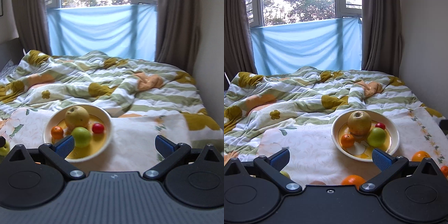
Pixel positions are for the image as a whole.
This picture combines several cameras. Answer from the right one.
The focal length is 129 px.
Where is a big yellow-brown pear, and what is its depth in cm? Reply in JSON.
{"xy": [359, 123], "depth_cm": 34.1}
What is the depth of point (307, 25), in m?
1.115
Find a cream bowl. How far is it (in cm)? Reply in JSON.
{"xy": [396, 137], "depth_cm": 33.0}
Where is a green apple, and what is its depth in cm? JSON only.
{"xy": [376, 136], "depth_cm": 31.1}
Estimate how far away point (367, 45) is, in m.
1.203
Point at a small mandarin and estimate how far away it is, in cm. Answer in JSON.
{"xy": [347, 140], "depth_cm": 32.7}
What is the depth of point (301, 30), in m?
1.150
